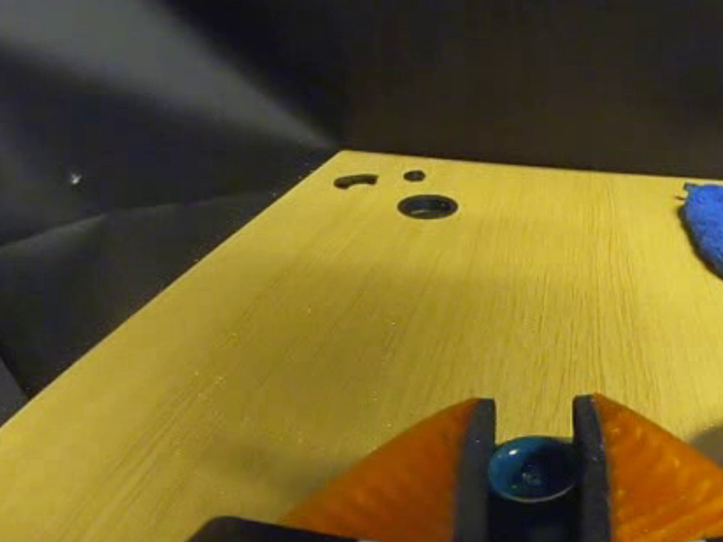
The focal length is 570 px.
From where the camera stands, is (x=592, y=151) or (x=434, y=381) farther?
(x=592, y=151)

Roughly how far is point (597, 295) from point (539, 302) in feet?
0.141

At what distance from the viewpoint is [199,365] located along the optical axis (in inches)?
12.46

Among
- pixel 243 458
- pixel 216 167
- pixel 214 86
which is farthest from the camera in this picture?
pixel 216 167

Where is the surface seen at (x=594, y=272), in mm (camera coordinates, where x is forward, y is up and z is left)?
(387, -6, -168)

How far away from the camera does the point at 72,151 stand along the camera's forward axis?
565 mm

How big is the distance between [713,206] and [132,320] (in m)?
0.467

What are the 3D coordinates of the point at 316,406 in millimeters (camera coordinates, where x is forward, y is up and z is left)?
(287, -80, 26)

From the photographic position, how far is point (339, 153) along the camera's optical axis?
60.8 centimetres

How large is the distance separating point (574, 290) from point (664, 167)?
0.239 metres

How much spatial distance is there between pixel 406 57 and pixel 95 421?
1.428ft

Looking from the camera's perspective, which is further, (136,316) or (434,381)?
(136,316)

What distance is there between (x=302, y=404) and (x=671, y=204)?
0.403 m

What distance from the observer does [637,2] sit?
382 millimetres

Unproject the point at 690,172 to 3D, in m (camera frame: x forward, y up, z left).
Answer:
(0.490, 0.104, -0.332)

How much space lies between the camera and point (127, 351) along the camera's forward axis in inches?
12.78

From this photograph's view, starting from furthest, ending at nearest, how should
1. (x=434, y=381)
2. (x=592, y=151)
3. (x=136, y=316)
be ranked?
(x=592, y=151), (x=136, y=316), (x=434, y=381)

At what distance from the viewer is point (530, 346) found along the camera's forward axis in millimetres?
321

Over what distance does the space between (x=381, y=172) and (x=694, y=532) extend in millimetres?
540

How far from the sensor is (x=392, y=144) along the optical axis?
1.889 feet

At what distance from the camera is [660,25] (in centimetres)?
39.0

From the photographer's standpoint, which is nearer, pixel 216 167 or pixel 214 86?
pixel 214 86

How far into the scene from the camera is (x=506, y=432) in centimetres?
26.0
